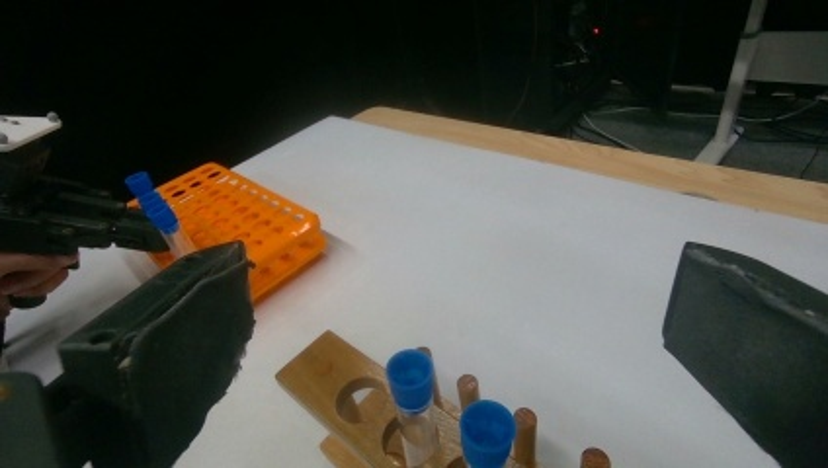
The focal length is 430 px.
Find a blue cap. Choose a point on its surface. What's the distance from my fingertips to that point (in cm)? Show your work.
Where the fingertips would meet: pixel (447, 258), depth ≈ 11.2 cm
Blue cap: pixel (487, 420), depth ≈ 12.8 cm
Ahead = object depth − fingertip depth = 12.8 − 11.2 = 1.6 cm
Right of the fingertips ≈ 1.3 cm
Down from the fingertips ≈ 5.0 cm
Total distance = √(ahead² + right² + down²) = √(1.6² + 1.3² + 5.0²) = 5.4 cm
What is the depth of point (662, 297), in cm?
30.2
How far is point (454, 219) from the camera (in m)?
0.424
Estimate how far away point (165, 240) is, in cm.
34.5
